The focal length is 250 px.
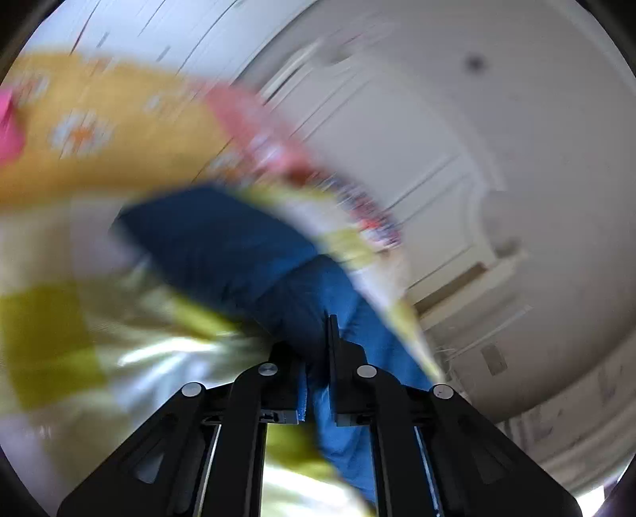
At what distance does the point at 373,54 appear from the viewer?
945 millimetres

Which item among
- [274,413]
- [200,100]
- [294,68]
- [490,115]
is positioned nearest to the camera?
[274,413]

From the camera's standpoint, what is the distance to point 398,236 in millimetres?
999

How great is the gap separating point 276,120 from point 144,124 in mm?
877

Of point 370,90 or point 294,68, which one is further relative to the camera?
point 294,68

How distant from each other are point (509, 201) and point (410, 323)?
0.66 metres

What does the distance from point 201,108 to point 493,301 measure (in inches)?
58.76

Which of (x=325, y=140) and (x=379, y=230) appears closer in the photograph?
(x=379, y=230)

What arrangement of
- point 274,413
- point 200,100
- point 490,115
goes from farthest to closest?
1. point 200,100
2. point 490,115
3. point 274,413

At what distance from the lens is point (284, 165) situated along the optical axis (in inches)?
33.52

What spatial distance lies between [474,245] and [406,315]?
15.57 inches

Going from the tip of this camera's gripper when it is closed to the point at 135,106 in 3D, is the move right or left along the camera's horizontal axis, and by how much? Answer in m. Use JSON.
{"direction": "left", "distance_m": 0.605}

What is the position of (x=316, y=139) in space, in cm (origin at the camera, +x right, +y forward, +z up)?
(-2.1, 113.4, 61.5)

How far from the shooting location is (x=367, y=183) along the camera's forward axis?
3.406 feet

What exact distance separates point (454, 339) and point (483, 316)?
16.1cm

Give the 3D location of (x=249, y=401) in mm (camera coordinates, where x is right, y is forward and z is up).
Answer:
(-22, 65, -42)

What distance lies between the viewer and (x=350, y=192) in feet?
3.03

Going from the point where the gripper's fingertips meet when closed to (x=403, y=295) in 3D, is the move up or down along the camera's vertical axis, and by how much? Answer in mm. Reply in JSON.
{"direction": "down", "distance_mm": 104}

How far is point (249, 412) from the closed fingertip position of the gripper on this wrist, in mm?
74

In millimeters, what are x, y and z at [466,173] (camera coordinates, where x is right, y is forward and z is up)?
(588, 827, 361)

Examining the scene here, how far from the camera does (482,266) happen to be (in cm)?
83.6

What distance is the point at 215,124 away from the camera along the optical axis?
0.82 metres

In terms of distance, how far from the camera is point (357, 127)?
3.359ft

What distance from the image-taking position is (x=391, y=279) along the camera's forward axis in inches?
32.74

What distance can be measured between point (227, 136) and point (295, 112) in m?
0.54

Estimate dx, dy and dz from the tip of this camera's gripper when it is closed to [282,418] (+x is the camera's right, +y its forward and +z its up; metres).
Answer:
(-0.012, -0.063, -0.016)

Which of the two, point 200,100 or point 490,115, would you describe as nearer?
point 490,115
